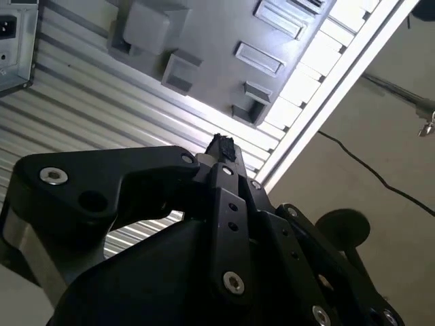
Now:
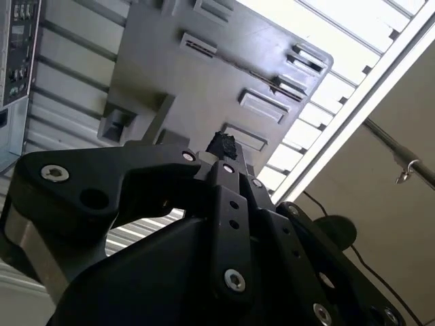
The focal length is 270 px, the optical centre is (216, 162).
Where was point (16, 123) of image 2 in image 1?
[25, 40]
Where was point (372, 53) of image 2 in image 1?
out of view
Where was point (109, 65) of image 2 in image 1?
out of view
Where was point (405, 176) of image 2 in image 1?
[428, 128]
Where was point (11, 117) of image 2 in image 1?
[20, 30]
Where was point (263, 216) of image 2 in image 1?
on the gripper
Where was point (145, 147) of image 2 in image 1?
on the gripper
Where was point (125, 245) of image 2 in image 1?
hidden
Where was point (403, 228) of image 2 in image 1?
[419, 224]
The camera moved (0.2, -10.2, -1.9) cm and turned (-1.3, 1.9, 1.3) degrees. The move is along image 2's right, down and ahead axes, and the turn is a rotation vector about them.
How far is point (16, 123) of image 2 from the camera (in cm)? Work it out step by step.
Match in image 1: (25, 40)
Lens distortion: small
Corrected for the turn = (25, 40) rotated by (1.3, -1.9, -1.3) degrees = (6, 34)
Disparity in y = 34 - 123 = -89 px
Pixels from centre = 34 - 162 = -128 px
Depth = (focal length * move down - pixels from centre * move ahead) / disparity = (270 * (-10.2) - (-128) * (-1.9)) / (-89) = (-2754 - 243.2) / (-89) = -2997.2 / (-89) = 33.7 cm
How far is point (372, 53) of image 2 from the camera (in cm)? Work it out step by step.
Match in image 1: out of view, so can't triangulate
Depth by eye: about 29.3 cm
